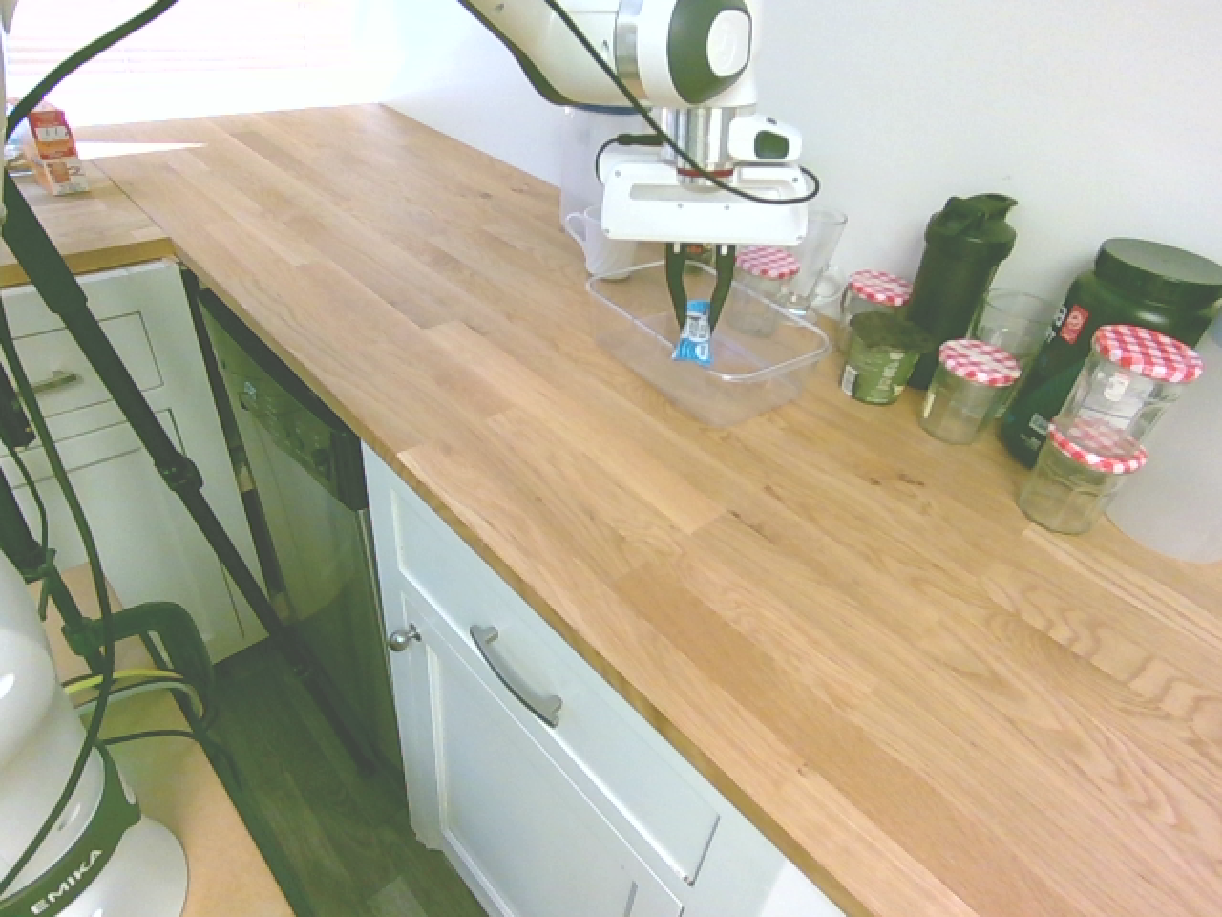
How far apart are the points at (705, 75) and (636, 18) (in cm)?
6.3
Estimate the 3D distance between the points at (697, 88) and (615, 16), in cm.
7.9
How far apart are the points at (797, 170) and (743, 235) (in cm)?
7.5
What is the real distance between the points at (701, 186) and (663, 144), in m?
0.051
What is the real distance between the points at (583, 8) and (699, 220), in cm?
21.3
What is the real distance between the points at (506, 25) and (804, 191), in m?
0.293
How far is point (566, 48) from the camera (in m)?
0.576
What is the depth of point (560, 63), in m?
0.586
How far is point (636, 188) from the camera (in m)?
0.704
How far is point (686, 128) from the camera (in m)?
0.647
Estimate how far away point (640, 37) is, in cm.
54.0
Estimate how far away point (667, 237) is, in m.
0.722
